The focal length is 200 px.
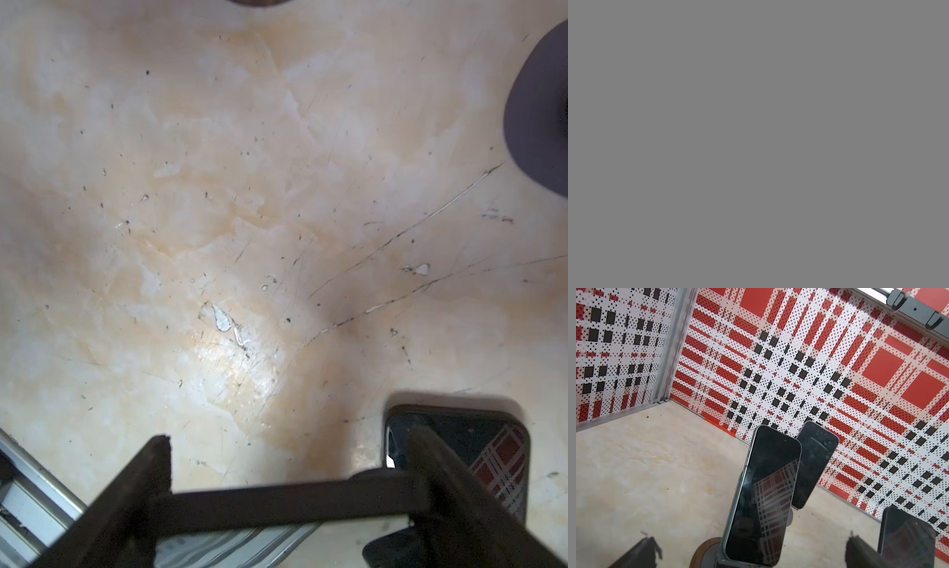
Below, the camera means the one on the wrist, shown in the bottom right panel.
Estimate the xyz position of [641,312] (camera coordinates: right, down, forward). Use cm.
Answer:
(-26.6, -23.6, 43.1)

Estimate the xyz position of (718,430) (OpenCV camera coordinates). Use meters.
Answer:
(-0.129, 0.009, 0.577)

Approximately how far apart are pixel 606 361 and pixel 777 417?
443mm

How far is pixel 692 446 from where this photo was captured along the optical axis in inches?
17.85

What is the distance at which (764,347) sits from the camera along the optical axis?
1.836 ft

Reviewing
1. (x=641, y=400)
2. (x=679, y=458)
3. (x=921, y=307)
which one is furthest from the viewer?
(x=641, y=400)

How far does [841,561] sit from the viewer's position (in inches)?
15.27

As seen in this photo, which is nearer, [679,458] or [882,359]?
[679,458]

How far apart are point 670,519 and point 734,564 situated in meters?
0.130

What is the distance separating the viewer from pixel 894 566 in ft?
0.813

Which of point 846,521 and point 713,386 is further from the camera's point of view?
point 713,386

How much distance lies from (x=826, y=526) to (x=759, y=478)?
30.3 cm

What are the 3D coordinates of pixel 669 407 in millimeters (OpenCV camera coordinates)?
(-261, -52, 545)

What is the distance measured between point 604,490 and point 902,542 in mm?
403

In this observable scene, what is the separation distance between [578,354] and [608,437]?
0.479ft

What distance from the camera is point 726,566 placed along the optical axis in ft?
0.820

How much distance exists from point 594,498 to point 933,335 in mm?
692

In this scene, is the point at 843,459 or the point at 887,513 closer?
the point at 887,513

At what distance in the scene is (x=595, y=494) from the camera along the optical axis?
0.257 meters

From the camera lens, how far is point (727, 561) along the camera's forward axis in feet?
0.661

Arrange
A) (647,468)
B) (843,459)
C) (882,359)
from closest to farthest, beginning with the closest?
(647,468) → (882,359) → (843,459)

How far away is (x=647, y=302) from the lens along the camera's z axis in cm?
43.3

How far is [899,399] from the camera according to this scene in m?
0.551
